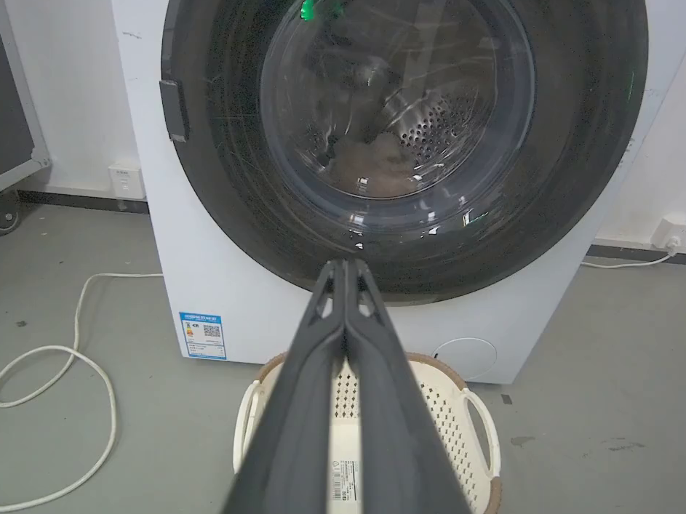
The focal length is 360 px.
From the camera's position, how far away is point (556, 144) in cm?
37.6

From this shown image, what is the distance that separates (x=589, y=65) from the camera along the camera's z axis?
1.099 feet

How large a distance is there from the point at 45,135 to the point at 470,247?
123.4 centimetres

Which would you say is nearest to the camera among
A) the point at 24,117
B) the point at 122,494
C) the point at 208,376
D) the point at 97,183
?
the point at 122,494

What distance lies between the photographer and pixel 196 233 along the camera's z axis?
1.650ft

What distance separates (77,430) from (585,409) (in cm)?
89.8

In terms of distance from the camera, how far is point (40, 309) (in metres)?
0.771

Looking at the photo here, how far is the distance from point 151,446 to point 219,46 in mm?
571

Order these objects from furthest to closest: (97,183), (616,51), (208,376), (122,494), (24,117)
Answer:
(97,183), (24,117), (208,376), (122,494), (616,51)

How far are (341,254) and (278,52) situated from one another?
0.247 meters

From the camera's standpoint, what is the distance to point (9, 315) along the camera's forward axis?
29.41 inches

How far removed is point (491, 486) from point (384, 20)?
531mm

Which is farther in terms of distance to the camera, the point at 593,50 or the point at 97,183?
the point at 97,183

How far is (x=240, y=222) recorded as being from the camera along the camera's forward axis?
1.486ft

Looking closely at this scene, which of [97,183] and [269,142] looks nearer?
[269,142]

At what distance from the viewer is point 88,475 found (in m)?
0.504

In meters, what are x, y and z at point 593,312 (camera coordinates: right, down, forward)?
(0.655, 0.146, 0.904)

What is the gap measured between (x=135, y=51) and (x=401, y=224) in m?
0.373

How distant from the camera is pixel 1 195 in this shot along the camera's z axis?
3.139 ft

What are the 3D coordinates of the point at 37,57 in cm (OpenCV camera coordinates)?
(-81.0, -53.0, 89.8)

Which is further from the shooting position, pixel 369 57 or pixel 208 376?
pixel 208 376

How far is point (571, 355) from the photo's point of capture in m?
0.778

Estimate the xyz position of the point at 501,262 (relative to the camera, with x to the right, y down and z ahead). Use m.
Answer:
(0.203, 0.008, 0.449)
